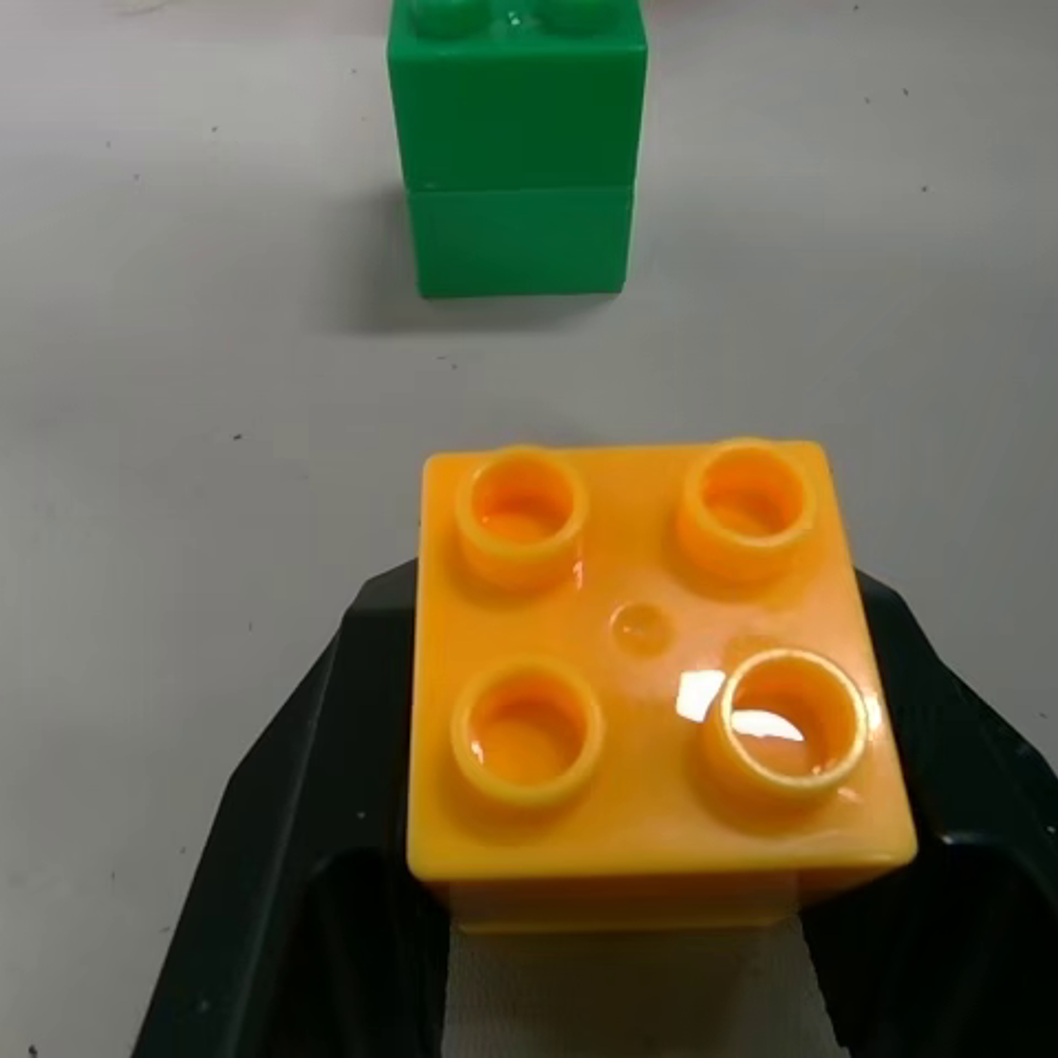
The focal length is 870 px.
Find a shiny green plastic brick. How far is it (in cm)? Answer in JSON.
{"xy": [516, 150], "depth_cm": 11.7}
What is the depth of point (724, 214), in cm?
15.2
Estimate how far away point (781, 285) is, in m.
0.143
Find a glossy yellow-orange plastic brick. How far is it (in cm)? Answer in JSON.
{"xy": [657, 662], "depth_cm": 6.4}
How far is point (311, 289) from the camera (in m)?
0.144
